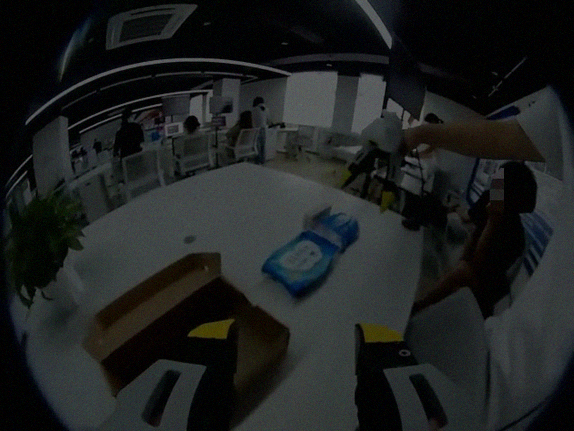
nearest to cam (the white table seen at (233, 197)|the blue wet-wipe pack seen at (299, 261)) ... The blue wet-wipe pack
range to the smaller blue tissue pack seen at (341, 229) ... 53.2 cm
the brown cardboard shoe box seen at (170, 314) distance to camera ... 23.2 cm
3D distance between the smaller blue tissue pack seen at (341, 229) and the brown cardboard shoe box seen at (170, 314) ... 46.6 cm
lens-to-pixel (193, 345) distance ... 6.8 cm
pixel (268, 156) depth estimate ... 393.0 cm
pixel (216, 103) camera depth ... 272.3 cm
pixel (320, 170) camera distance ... 373.9 cm
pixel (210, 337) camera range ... 7.8 cm
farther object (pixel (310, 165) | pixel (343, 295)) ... Pixel (310, 165)
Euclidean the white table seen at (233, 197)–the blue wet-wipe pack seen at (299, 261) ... 47.5 cm
